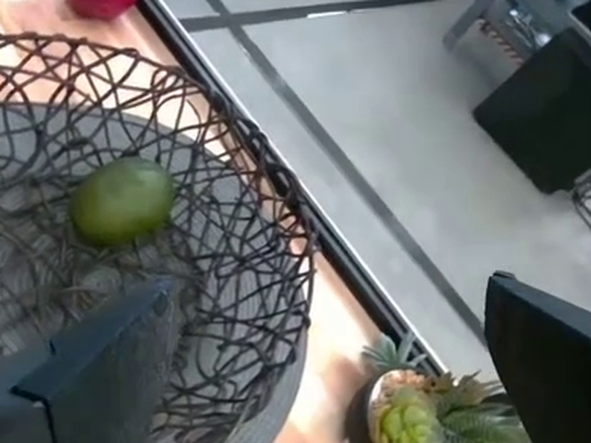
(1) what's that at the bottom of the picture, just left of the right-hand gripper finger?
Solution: a potted succulent plant
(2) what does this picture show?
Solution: a gripper's view of a green fruit in a dark open-weave basket on a table, with a succulent plant nearby.
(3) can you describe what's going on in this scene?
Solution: a dark, woven wire-like basket sits on a round grey mat on a light wooden surface, with a green oval fruit in it. there's a potted succulent near the bottom and part of something red at the top edge. dark gripper fingers poke in from the lower corners, and a pale floor with dark lines is visible beyond the table.
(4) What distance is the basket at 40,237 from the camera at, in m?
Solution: It's 0.39 m away.
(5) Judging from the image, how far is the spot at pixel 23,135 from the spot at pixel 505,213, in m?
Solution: Straight line: 2.26 m.
